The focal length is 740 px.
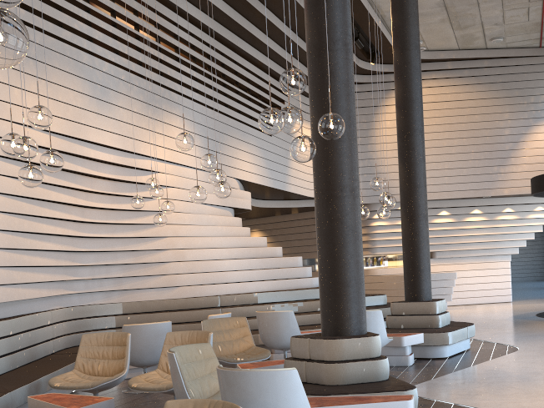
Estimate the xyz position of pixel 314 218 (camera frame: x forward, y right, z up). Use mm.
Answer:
(20057, 1148, -393)

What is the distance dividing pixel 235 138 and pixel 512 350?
6.21 metres

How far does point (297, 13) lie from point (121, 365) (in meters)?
8.70

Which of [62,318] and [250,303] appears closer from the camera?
[62,318]

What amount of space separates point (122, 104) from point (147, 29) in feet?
5.14

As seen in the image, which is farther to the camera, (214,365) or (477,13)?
(477,13)

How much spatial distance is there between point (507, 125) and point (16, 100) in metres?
13.1

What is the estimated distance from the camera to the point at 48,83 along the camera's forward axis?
8.24 metres

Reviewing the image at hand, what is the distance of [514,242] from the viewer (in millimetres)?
19086

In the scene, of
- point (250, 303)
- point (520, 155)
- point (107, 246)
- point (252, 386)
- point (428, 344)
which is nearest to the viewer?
point (252, 386)

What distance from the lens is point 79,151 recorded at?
873cm

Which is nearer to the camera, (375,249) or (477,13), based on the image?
(477,13)

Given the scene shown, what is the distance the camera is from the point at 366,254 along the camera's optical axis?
18.8 m

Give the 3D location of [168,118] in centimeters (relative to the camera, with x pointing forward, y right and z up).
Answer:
(1087, -149, 122)

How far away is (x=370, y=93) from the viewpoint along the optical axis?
18217 mm

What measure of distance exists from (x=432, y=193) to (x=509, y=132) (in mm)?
2334

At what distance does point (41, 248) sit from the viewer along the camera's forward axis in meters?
8.32

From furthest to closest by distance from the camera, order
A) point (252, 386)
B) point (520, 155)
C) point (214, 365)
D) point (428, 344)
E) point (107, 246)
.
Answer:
point (520, 155), point (107, 246), point (428, 344), point (214, 365), point (252, 386)

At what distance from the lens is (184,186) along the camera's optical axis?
11188 mm

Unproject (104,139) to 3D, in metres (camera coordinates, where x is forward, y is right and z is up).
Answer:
(9.19, -2.03, 0.76)

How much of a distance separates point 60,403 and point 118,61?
541cm

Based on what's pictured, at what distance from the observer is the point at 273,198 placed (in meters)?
17.4

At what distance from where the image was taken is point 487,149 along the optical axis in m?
17.8
